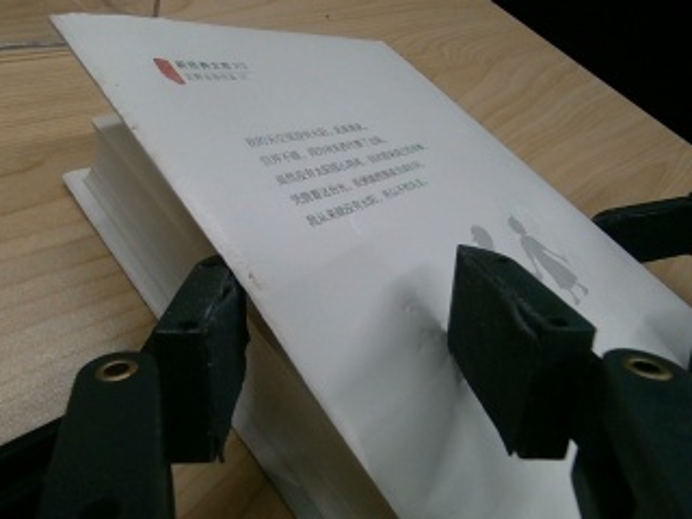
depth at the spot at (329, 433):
8.9cm
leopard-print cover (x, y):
not in frame
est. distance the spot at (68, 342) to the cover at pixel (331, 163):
8.4cm
